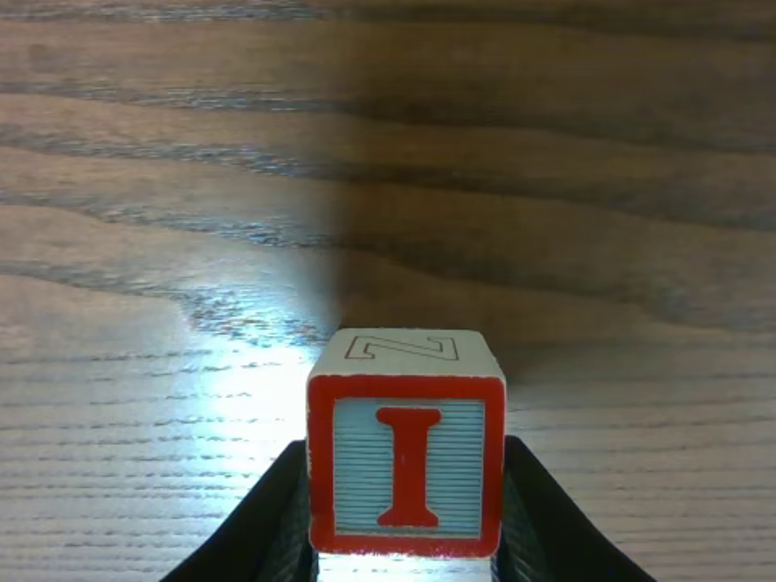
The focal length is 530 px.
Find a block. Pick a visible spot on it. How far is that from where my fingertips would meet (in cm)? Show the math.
Where the fingertips would meet: pixel (394, 481), depth: about 9.5 cm
Block: pixel (406, 385), depth: about 7.7 cm
Ahead = object depth - fingertip depth = 7.7 - 9.5 = -1.8 cm
Right of the fingertips: about 0.2 cm
Down from the fingertips: about -2.1 cm
Straight-line distance = sqrt(ahead^2 + right^2 + down^2) = sqrt((-1.8)^2 + 0.2^2 + (-2.1)^2) = 2.8 cm
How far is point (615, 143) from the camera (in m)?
0.095
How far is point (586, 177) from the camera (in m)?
0.097
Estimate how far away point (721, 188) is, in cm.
9.7
